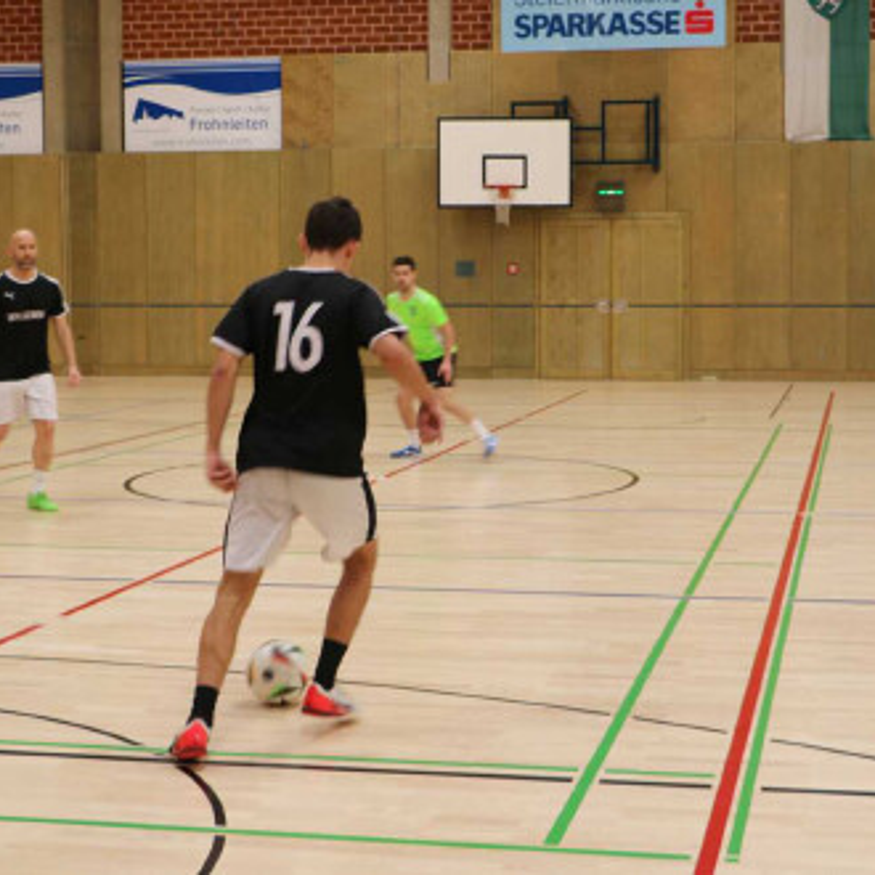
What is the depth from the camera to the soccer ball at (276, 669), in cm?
614.8
